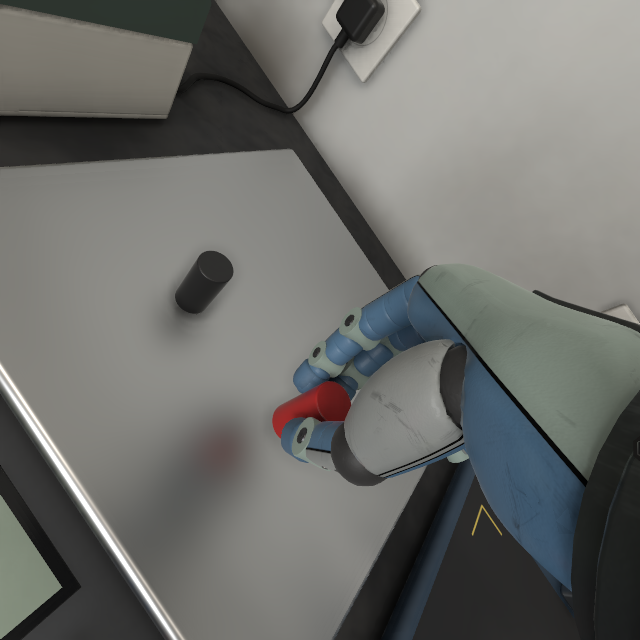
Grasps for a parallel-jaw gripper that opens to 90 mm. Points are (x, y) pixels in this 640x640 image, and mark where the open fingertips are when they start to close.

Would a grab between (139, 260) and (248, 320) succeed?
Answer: Yes

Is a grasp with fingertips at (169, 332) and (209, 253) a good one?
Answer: Yes

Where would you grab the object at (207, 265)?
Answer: [[163, 270], [228, 314]]

